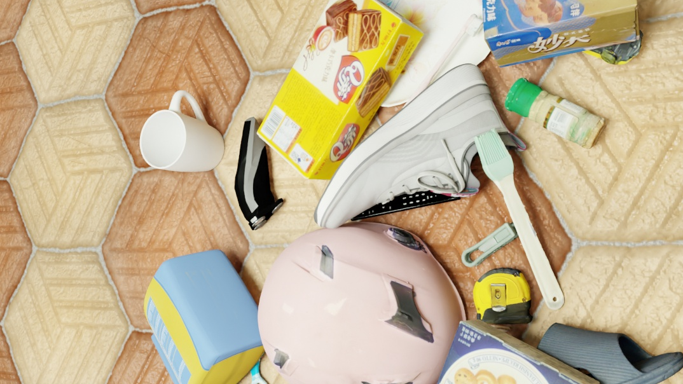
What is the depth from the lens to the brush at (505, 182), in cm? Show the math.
Edges: (483, 133), (563, 303)
Physical size across the view ≈ 21.2 cm
Size in pixels = sqrt((563 - 483)^2 + (303 - 133)^2) = 188 px
Focal length ≈ 580 px
Distance from the camera = focal length * physical size / size in pixels = 580 * 21.2 / 188 = 65.4 cm
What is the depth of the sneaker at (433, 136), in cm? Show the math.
Edges: (320, 226), (488, 86)
Physical size across the view ≈ 25.6 cm
Size in pixels = sqrt((488 - 320)^2 + (226 - 86)^2) = 219 px
Distance from the camera = focal length * physical size / size in pixels = 580 * 25.6 / 219 = 67.8 cm
